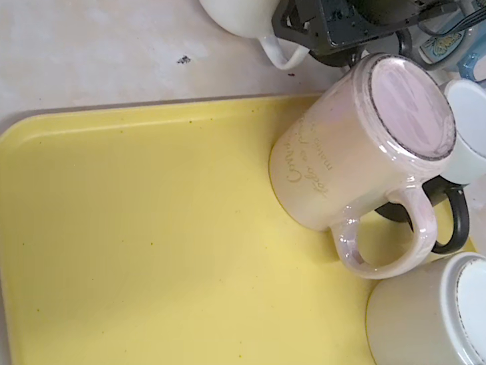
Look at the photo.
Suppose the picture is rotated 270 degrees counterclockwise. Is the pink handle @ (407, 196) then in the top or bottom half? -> bottom
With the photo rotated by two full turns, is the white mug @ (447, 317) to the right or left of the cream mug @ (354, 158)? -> right
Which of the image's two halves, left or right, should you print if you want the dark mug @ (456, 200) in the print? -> right
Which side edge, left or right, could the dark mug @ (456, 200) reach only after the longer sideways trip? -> left
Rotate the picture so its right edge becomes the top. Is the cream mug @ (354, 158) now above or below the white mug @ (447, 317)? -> below
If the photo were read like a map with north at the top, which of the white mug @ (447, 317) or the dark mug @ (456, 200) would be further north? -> the dark mug
